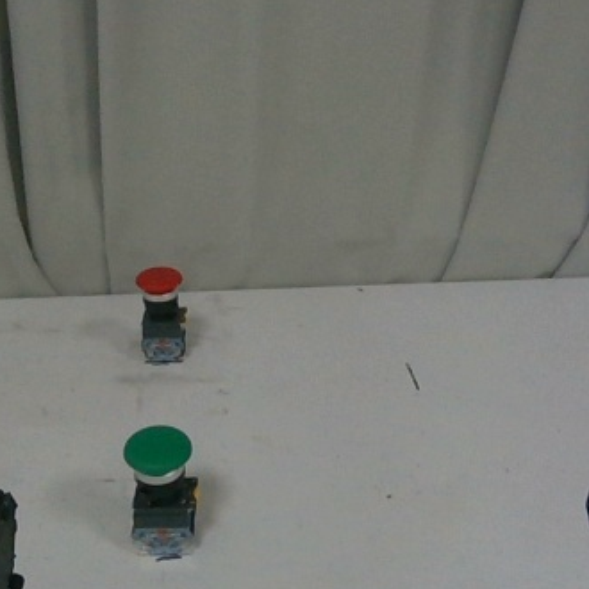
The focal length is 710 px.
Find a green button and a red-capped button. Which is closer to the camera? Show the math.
Green button: at (157, 450), depth ≈ 39.3 cm
Red-capped button: at (157, 281), depth ≈ 57.4 cm
Comparison: 39.3 < 57.4
Answer: green button
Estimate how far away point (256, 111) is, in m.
0.60
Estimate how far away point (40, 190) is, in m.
0.63
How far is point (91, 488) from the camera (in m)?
0.48
